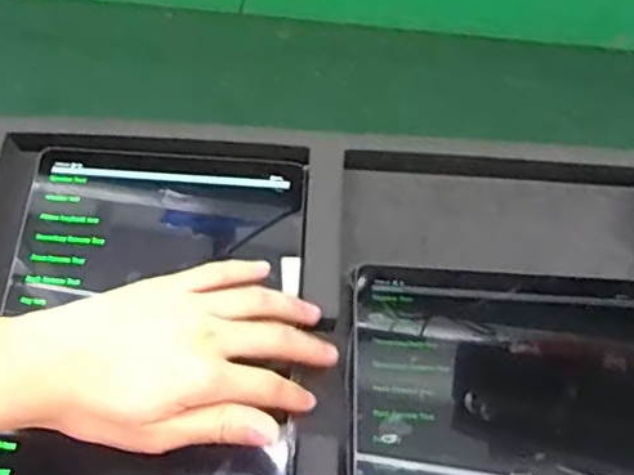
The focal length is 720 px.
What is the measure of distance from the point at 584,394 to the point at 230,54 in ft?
2.188

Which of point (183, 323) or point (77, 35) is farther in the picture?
point (77, 35)

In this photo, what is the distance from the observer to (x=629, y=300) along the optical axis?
16.90 inches

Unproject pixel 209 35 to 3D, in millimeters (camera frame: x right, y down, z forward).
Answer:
(-80, -147, 515)

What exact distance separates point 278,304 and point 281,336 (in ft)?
0.051

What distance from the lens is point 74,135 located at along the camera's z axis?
0.436 metres

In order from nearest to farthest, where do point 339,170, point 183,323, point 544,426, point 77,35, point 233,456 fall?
point 183,323, point 233,456, point 339,170, point 77,35, point 544,426

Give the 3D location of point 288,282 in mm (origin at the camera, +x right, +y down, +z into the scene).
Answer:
(-18, 26, 413)

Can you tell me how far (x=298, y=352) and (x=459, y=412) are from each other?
721 millimetres

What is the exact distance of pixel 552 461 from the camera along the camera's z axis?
94.7 cm

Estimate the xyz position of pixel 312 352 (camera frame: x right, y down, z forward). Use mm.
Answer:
(-4, 58, 368)

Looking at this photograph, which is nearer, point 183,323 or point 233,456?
point 183,323

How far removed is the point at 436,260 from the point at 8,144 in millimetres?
269

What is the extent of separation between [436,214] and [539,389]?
602 millimetres

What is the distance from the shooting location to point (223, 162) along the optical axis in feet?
1.455

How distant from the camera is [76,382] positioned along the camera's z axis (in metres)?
0.297

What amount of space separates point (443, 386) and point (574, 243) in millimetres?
617

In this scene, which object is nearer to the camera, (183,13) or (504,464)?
(183,13)

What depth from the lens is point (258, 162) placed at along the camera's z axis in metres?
0.441

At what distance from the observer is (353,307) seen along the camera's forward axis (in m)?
0.407

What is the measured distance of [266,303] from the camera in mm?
347

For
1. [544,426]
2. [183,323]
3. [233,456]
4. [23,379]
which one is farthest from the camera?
[544,426]

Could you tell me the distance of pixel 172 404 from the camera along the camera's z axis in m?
0.311
